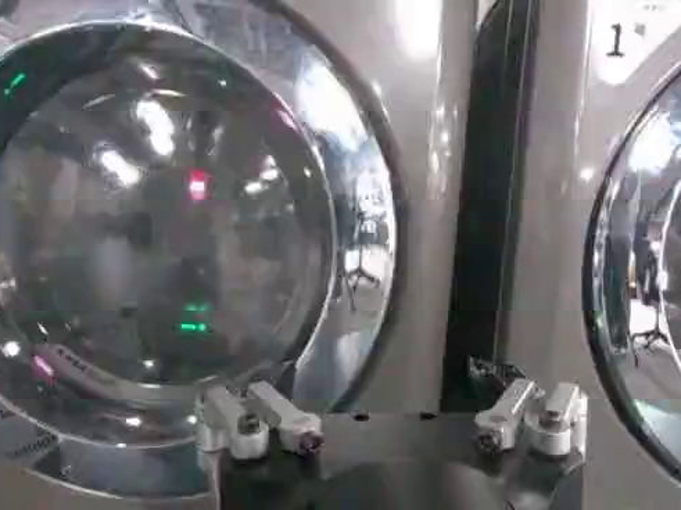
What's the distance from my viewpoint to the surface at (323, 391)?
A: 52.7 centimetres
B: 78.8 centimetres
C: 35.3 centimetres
A
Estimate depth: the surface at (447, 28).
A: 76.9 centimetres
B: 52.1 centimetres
B
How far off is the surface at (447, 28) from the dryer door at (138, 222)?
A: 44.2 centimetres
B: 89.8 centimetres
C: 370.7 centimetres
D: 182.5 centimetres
A
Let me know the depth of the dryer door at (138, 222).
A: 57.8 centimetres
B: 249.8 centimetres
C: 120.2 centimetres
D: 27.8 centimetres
A
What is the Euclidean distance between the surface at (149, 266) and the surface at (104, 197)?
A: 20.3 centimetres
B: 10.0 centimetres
B
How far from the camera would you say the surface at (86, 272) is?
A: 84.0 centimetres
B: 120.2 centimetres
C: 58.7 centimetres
C
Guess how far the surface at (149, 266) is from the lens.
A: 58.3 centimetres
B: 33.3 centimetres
A
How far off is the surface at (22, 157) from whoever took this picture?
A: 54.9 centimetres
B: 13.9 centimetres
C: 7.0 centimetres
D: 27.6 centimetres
A
